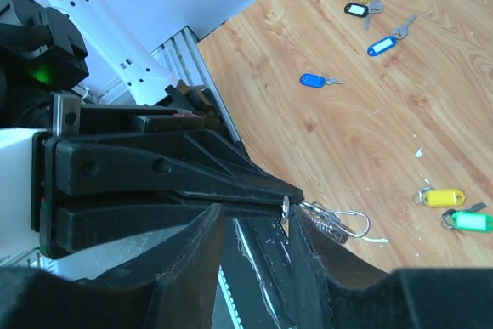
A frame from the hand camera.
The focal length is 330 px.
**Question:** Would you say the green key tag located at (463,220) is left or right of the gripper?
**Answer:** Right

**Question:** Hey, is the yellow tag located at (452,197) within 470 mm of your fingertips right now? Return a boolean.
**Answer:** True

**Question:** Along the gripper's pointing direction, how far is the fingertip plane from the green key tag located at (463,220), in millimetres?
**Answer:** Around 137 mm

